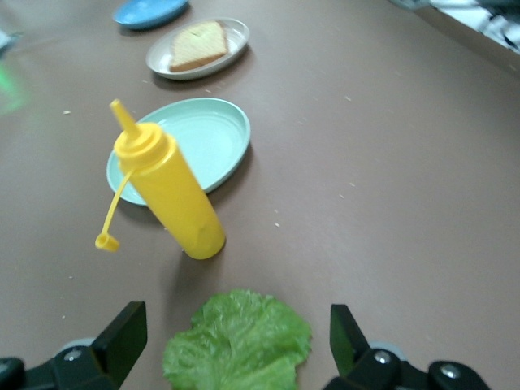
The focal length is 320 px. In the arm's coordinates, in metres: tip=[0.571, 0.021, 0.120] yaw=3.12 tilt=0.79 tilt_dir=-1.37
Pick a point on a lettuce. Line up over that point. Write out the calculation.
Lettuce: at (246, 341)
Spot straight below the gripper: (278, 352)
Offset right in the image ~ -0.026 m
Offset up in the image ~ 0.009 m
Image right, in the arm's axes = (cos(yaw), sin(yaw)) = (cos(3.12), sin(3.12)) = (-1.000, 0.022)
Image up, in the arm's axes = (-sin(yaw), cos(yaw)) = (-0.022, -1.000)
Move = offset right * image right + offset up * image up = -0.026 * (-1.000, 0.022) + 0.009 * (-0.022, -1.000) = (0.026, -0.010) m
Target = tip + move = (0.571, 0.021) + (0.026, -0.010) = (0.597, 0.011) m
Distance to move = sqrt(0.026**2 + (-0.010)**2) = 0.028 m
Lined up before moving (within 0.02 m)? 0.028 >= 0.02, so no
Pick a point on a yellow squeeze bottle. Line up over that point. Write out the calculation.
Yellow squeeze bottle: at (152, 162)
Spot straight below the gripper: (278, 352)
Offset right in the image ~ -0.064 m
Offset up in the image ~ 0.106 m
Image right, in the arm's axes = (cos(yaw), sin(yaw)) = (cos(3.12), sin(3.12)) = (-1.000, 0.022)
Image up, in the arm's axes = (-sin(yaw), cos(yaw)) = (-0.022, -1.000)
Move = offset right * image right + offset up * image up = -0.064 * (-1.000, 0.022) + 0.106 * (-0.022, -1.000) = (0.062, -0.107) m
Target = tip + move = (0.571, 0.021) + (0.062, -0.107) = (0.633, -0.086) m
Distance to move = sqrt(0.062**2 + (-0.107)**2) = 0.124 m
Lined up before moving (within 0.02 m)? 0.124 >= 0.02, so no
